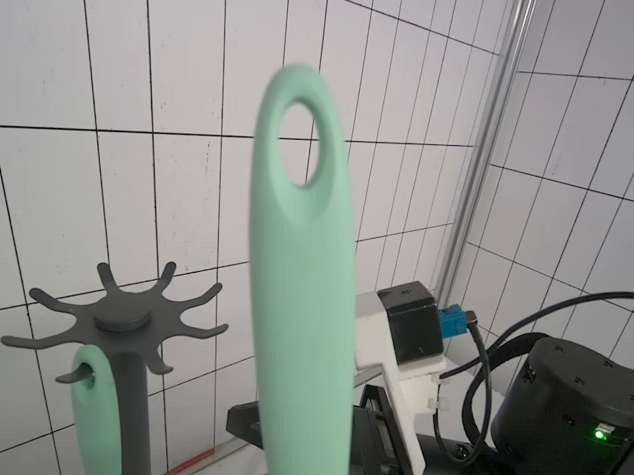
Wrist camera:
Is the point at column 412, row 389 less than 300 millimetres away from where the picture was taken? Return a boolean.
true

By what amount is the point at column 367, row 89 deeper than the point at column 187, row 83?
161 millimetres

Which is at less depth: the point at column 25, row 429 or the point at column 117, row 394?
the point at column 117, row 394

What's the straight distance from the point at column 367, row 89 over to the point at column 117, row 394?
516 millimetres

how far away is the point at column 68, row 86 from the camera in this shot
354 millimetres

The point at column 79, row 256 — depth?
405 millimetres

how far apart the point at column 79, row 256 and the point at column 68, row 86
158 millimetres

